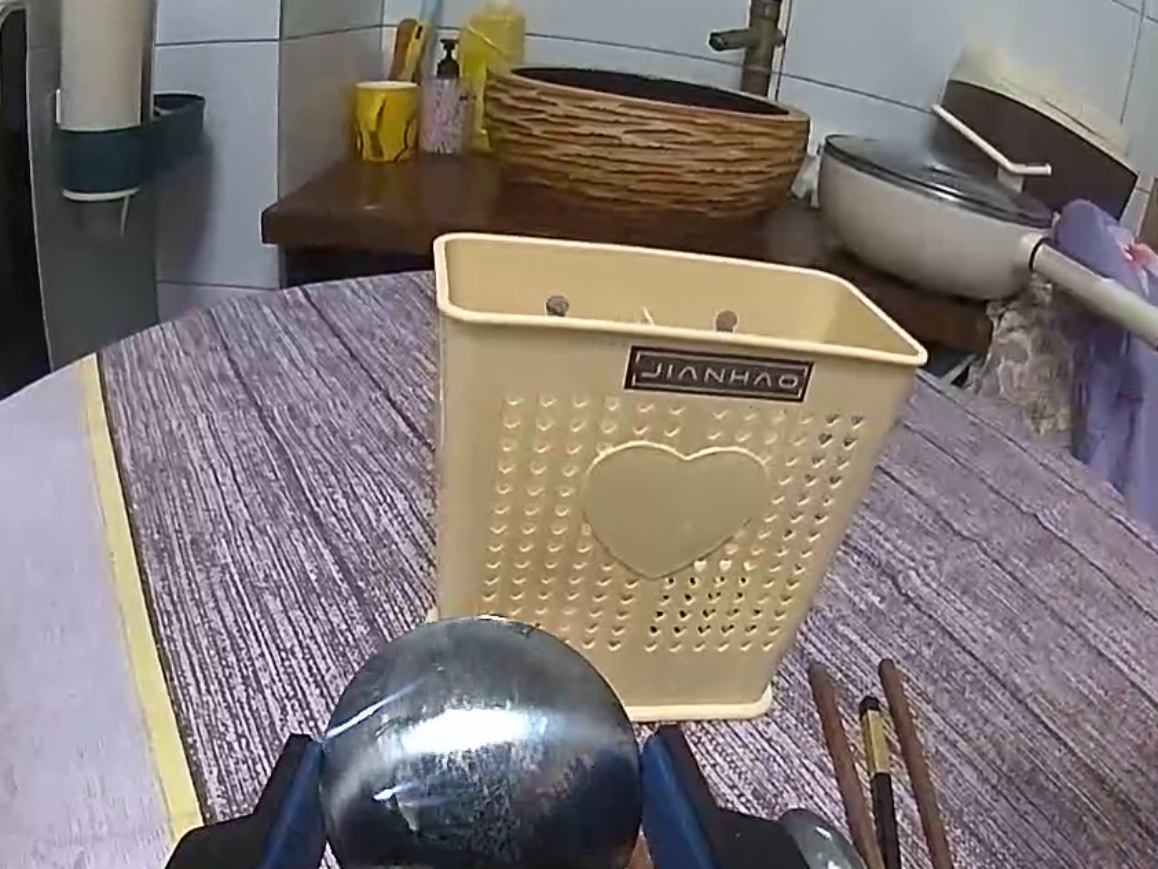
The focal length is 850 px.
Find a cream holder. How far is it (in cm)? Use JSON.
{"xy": [675, 464], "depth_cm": 23.4}
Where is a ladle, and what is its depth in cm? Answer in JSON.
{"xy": [483, 800], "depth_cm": 10.7}
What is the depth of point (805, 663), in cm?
33.6
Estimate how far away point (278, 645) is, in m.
0.319
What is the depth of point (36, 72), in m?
0.595
